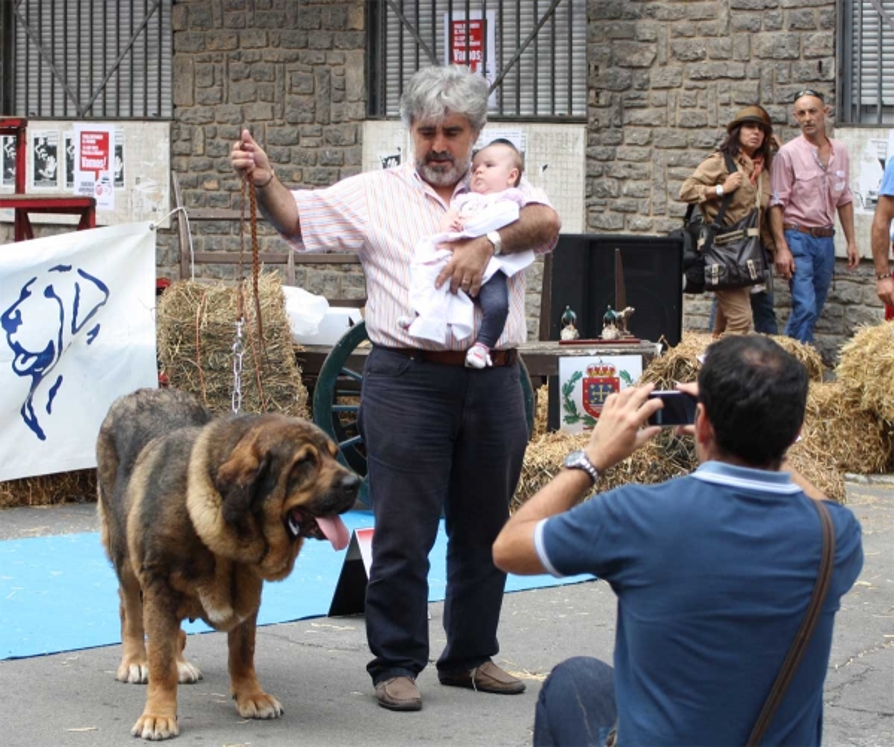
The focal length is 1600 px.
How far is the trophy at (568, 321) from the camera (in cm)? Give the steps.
Endpoints: (567, 305), (567, 341)
Actual span: about 21.8 cm
Span in pixels = 341 - 305 = 36 px
Distance from the camera = focal length * actual span / span in pixels = 1600 * 21.8 / 36 = 968.9 cm
